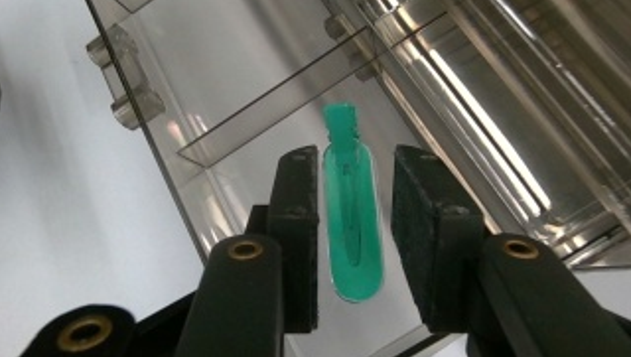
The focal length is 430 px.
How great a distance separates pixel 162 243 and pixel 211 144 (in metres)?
0.100

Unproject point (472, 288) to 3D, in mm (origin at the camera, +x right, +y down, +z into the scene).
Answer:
(28, 20, 76)

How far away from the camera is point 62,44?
246mm

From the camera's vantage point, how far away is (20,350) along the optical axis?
0.207 meters

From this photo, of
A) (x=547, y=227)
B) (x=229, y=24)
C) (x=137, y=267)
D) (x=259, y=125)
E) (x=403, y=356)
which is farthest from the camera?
(x=229, y=24)

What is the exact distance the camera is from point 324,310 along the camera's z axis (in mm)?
183

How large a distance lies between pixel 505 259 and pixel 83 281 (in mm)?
202

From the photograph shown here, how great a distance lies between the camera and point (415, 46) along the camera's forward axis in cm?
20.2

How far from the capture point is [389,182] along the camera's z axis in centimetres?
19.0

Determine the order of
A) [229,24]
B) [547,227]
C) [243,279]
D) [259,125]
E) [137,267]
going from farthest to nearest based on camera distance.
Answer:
[229,24] > [137,267] > [547,227] > [259,125] > [243,279]

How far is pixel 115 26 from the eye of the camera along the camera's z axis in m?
0.137

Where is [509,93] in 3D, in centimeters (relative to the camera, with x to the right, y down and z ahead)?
(8.7, -3.8, 18.9)

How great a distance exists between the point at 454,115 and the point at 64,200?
0.198m

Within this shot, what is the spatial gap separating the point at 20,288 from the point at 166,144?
158 mm

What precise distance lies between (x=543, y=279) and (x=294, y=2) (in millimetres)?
200

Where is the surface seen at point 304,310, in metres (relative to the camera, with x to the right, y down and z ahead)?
(-0.002, 0.024, 0.079)

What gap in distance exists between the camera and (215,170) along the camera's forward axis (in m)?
0.209

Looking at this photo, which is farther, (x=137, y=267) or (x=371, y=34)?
(x=137, y=267)

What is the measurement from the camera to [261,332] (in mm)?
55

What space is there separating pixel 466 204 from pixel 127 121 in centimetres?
10.0

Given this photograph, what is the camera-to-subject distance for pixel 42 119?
0.236 meters

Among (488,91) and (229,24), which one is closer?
(488,91)
